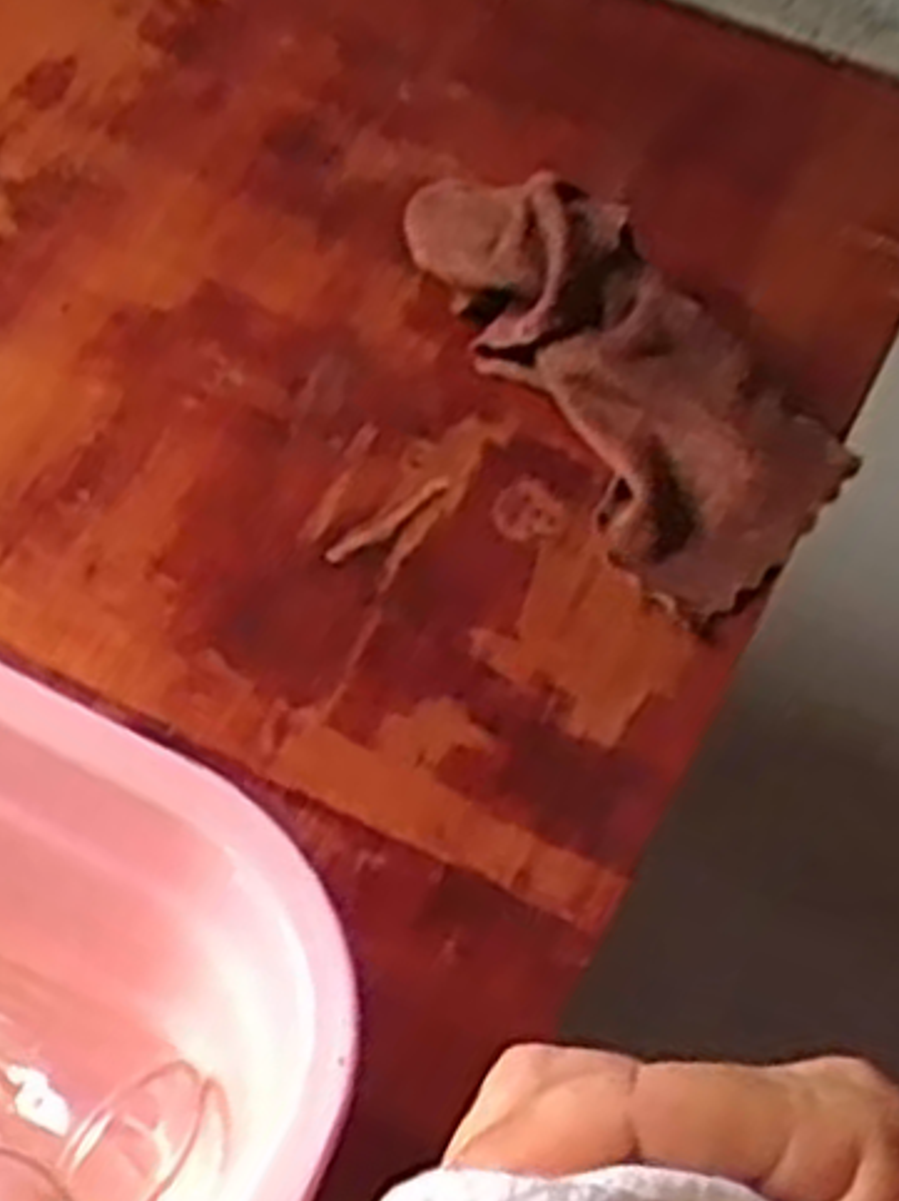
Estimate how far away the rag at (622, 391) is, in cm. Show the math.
Edges: (429, 183), (786, 564)
Physical span ≈ 19.1 cm
Apparent span = √((786 − 429)² + (564 − 183)²) = 522 px
Focal length ≈ 1760 px
Depth = focal length × physical span ÷ apparent span = 1760 × 19.1 ÷ 522 = 64.4 cm
